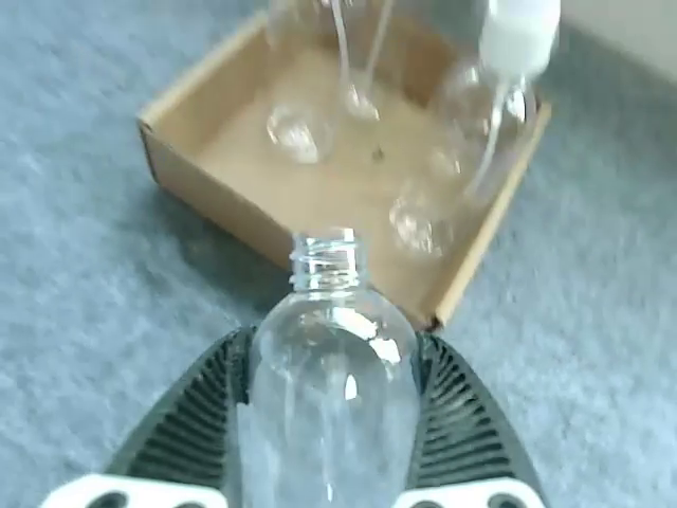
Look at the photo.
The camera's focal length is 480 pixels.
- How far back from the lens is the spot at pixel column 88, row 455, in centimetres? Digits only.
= 18.1
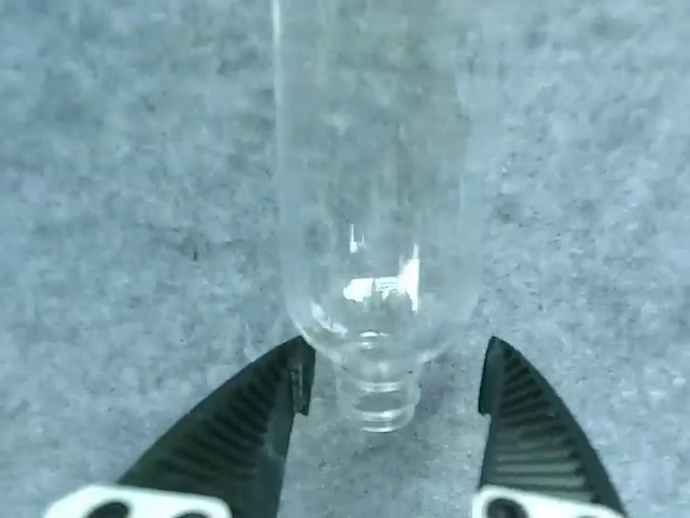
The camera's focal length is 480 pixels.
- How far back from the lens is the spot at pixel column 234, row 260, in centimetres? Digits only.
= 12.3
